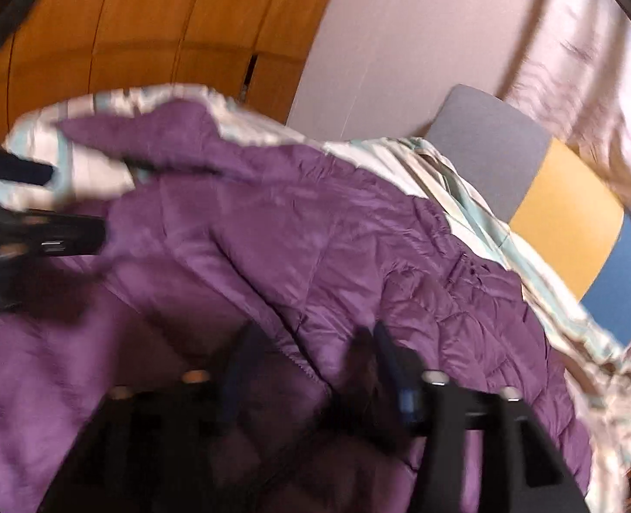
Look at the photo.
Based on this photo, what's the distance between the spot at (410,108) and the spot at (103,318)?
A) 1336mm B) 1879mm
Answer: A) 1336mm
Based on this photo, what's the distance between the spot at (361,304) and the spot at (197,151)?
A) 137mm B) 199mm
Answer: B) 199mm
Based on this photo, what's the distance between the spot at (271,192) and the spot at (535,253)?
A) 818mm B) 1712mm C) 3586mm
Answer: A) 818mm
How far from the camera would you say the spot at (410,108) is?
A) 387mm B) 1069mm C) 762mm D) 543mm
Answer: B) 1069mm
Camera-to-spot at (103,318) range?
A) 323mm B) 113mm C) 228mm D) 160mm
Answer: B) 113mm
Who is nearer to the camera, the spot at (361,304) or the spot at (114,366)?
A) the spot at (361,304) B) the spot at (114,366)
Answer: B) the spot at (114,366)
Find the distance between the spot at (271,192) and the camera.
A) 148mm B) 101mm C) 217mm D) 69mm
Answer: C) 217mm
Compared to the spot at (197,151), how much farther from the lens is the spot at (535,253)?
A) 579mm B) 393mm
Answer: B) 393mm
